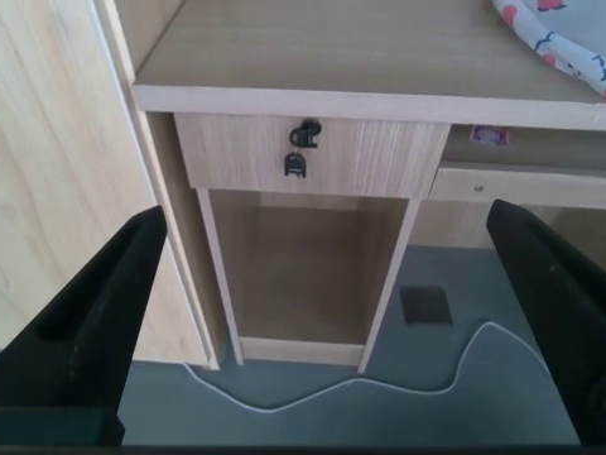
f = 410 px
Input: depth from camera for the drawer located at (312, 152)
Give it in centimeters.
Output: 45.9 cm
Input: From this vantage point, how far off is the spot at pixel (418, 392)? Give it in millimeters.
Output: 899 mm
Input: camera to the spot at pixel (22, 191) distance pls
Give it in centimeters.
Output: 50.6 cm
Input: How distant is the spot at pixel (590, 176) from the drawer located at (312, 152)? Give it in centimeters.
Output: 31.2 cm
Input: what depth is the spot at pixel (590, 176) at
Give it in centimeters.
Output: 48.0 cm
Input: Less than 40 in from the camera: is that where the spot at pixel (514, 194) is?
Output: Yes
